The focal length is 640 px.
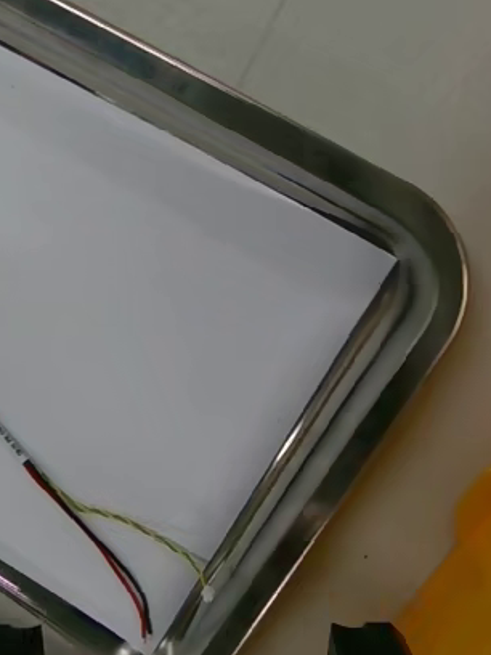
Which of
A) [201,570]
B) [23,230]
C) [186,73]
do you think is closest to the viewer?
[186,73]

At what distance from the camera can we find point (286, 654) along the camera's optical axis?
0.28 meters

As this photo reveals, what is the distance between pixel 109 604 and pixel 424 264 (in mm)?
206

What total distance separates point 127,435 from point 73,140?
12.5 centimetres

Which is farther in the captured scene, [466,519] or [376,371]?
[466,519]

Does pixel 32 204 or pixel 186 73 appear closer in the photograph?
pixel 186 73

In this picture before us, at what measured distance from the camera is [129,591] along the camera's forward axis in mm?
284

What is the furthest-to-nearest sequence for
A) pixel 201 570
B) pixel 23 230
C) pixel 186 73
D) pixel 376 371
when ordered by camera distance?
pixel 201 570 → pixel 23 230 → pixel 376 371 → pixel 186 73

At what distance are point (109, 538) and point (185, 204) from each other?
152 millimetres

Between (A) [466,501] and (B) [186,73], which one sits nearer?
(B) [186,73]

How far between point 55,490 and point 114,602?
60 mm

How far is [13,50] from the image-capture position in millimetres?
244

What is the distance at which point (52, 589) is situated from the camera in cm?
29.1

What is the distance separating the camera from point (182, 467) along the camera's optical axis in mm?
270

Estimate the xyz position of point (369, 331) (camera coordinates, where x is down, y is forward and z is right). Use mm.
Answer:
(2, 247, 47)

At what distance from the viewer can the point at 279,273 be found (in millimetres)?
249

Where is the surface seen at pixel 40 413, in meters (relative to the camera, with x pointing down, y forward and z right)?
(0.038, 0.273, -0.090)

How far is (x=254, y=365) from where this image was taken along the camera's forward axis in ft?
0.84

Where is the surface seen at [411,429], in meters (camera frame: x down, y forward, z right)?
(0.041, 0.258, 0.066)

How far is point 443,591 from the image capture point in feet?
0.80

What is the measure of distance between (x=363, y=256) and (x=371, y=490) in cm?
9.6

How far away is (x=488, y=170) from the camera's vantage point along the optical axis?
23.7 centimetres

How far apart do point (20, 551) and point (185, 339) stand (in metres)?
0.13
